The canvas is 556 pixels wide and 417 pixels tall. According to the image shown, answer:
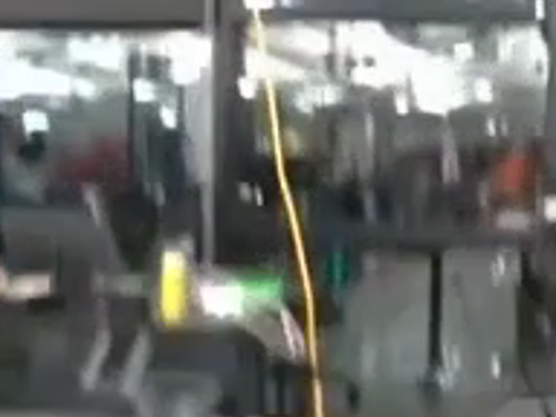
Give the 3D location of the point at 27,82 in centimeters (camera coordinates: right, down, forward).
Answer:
(-93.5, -47.7, 388.6)

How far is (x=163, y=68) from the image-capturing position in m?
3.813

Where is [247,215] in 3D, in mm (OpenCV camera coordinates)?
(-102, 33, 3791)

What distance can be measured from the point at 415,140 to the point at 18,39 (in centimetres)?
157.5

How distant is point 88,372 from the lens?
337.1cm

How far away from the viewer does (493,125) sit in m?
3.628

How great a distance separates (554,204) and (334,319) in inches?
125.69

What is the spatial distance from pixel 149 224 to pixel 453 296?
119.9 centimetres

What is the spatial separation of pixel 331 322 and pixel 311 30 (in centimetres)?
115.6

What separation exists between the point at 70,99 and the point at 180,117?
1.397 feet

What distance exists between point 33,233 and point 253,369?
71.6 centimetres

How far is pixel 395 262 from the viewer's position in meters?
3.722

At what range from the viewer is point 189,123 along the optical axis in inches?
149.91

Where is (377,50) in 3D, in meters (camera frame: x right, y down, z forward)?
(0.403, -0.615, 3.715)

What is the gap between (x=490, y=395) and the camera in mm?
3683

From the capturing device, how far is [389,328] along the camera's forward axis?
3.733 metres

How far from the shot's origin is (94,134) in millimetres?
3859

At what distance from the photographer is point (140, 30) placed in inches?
150.32
